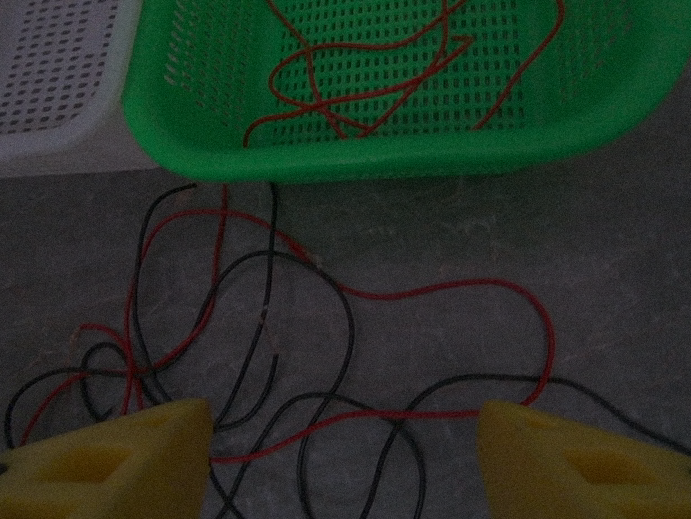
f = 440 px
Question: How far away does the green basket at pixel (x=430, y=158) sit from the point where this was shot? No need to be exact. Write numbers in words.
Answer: eighteen centimetres

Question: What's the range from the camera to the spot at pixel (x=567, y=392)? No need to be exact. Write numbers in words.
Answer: twenty-four centimetres

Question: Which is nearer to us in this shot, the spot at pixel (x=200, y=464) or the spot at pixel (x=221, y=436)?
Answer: the spot at pixel (x=200, y=464)

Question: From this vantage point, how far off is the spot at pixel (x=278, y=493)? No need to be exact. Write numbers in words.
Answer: twenty-six centimetres

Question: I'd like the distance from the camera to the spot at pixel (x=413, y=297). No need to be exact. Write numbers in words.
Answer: twenty-seven centimetres

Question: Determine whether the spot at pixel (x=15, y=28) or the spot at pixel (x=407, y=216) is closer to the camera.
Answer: the spot at pixel (x=407, y=216)

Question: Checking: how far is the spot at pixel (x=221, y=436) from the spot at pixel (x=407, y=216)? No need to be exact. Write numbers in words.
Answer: eighteen centimetres

